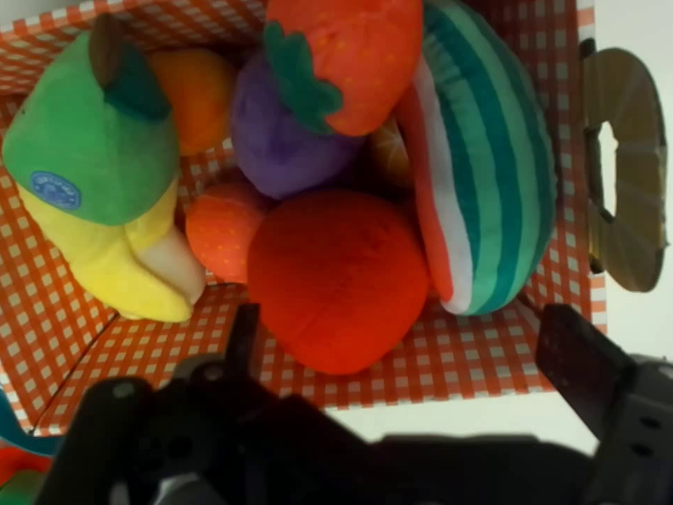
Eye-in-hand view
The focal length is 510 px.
- Along the viewing direction, how far away is the striped watermelon slice near x=486, y=154? (in m) Roughly is fine.
- I'd say 0.18 m.
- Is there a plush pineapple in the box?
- No, there isn't one.
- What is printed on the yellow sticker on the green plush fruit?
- The round sticker on the green plush fruit is blue, not yellow, and its print is too blurry to read.
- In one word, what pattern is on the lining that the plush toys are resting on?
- Checkered
